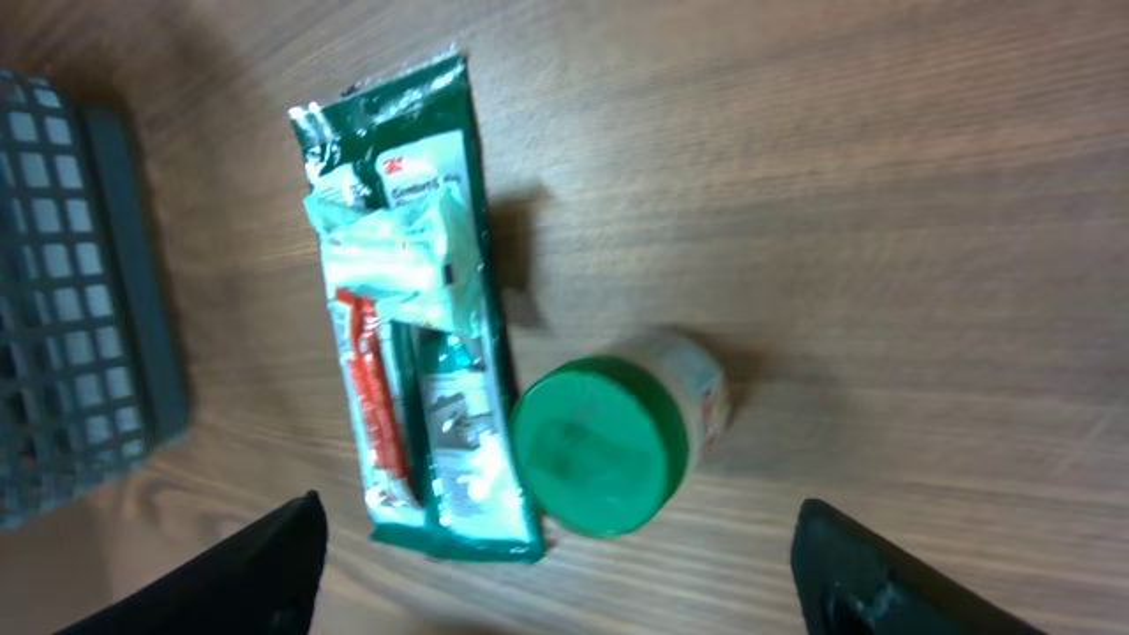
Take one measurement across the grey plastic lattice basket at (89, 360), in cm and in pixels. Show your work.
Real size: about 32.4 cm
Edge pixels: (93, 108), (93, 485)
Apparent size = 485 - 108 = 377 px
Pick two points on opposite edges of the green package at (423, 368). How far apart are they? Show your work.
Real size: about 29.7 cm
Edge pixels: (377, 84), (454, 558)
Apparent size = sqrt((454 - 377)^2 + (558 - 84)^2) = 480 px
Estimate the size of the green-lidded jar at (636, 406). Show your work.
Real size: about 9.3 cm
Edge pixels: (540, 504), (697, 346)
Apparent size = sqrt((697 - 540)^2 + (504 - 346)^2) = 223 px
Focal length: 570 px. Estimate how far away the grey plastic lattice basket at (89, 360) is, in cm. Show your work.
Distance from the camera = focal length * real size / apparent size = 570 * 32.4 / 377 = 49.0 cm
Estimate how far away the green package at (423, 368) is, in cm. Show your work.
Distance from the camera = focal length * real size / apparent size = 570 * 29.7 / 480 = 35.3 cm
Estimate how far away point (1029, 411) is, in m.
0.206
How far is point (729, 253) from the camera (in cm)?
25.2
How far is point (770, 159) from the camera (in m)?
0.237
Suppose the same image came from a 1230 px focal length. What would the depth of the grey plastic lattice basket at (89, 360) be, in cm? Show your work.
Distance from the camera = focal length * real size / apparent size = 1230 * 32.4 / 377 = 105.7 cm
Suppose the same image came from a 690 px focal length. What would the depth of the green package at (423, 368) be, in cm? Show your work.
Distance from the camera = focal length * real size / apparent size = 690 * 29.7 / 480 = 42.7 cm
